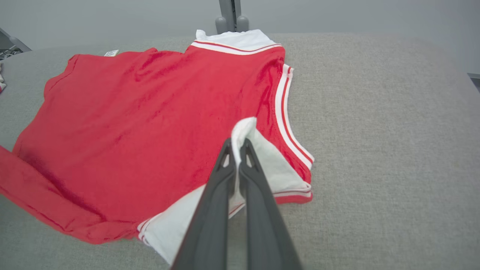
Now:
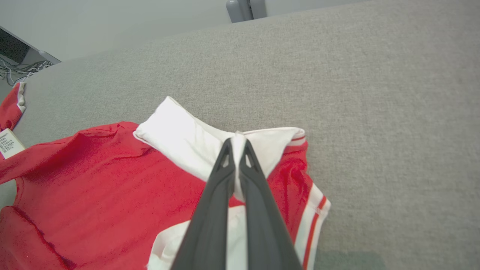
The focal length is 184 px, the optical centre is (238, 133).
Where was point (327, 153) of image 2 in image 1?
[299, 127]
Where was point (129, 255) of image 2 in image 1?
[132, 208]
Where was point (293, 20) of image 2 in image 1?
[275, 38]
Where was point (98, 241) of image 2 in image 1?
[97, 200]
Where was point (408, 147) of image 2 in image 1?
[352, 125]
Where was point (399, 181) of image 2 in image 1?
[346, 146]
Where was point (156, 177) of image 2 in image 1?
[161, 144]
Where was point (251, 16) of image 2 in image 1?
hidden
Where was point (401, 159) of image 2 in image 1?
[347, 132]
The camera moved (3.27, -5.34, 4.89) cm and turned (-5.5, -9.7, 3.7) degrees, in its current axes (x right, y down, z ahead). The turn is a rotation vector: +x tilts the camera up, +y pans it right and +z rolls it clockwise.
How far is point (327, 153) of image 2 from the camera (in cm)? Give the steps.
Match in image 1: (299, 127)
Lens distortion: small
Without the rotation = (299, 127) rotated by (5.5, 9.7, -3.7) degrees = (336, 103)
Shift in y = 103 - 153 = -50 px
Pixels from centre = 103 - 133 = -30 px
Depth = (focal length * move down - pixels from centre * move ahead) / shift = (184 * (-5.34) - (-30) * 4.89) / (-50) = (-982.56 - (-146.7)) / (-50) = -835.86 / (-50) = 16.7 cm
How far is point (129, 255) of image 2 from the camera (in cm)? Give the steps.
Match in image 1: (132, 208)
Lens distortion: small
Without the rotation = (132, 208) rotated by (5.5, 9.7, -3.7) degrees = (177, 188)
Shift in y = 188 - 255 = -67 px
Pixels from centre = 188 - 133 = 55 px
Depth = (focal length * move down - pixels from centre * move ahead) / shift = (184 * (-5.34) - 55 * 4.89) / (-67) = (-982.56 - 268.95) / (-67) = -1251.51 / (-67) = 18.7 cm
